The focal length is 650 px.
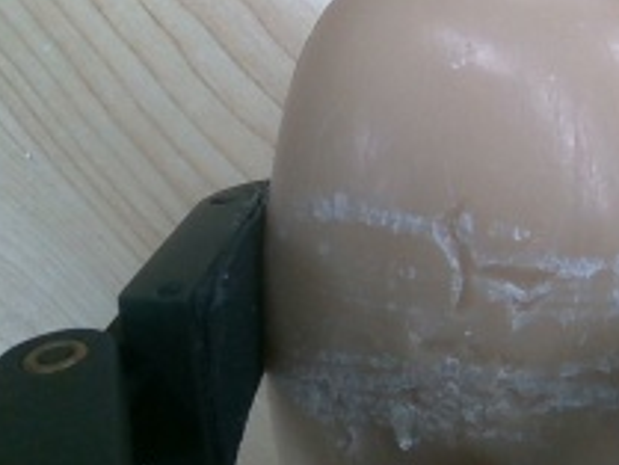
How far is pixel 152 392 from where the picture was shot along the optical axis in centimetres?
7.5

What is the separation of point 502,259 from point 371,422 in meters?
0.027

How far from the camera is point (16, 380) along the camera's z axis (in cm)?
6.9

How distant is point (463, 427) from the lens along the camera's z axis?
78 mm

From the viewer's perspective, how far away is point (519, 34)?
7.2cm

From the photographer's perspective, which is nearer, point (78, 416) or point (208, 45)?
point (78, 416)

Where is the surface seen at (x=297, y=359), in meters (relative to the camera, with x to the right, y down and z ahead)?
(-0.001, 0.017, 0.087)

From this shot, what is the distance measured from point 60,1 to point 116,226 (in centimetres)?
5.9

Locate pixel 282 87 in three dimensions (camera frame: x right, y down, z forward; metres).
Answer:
(-0.006, -0.039, 0.174)

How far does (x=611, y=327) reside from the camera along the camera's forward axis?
2.93 inches

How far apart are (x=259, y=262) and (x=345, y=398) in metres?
0.022

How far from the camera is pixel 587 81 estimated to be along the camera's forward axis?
71 mm

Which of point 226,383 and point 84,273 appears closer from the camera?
point 226,383

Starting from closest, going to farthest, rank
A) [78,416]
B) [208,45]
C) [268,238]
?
[78,416] → [268,238] → [208,45]

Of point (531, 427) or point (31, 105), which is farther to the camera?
point (31, 105)

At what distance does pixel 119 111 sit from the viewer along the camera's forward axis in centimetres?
17.7

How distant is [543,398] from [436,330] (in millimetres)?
16

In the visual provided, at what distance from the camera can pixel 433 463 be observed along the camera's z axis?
8.0 centimetres

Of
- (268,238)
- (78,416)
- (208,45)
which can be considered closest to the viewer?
(78,416)

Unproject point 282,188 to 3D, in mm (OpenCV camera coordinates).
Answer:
(-3, -6, 86)

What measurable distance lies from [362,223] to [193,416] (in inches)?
1.12

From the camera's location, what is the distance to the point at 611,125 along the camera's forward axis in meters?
0.071
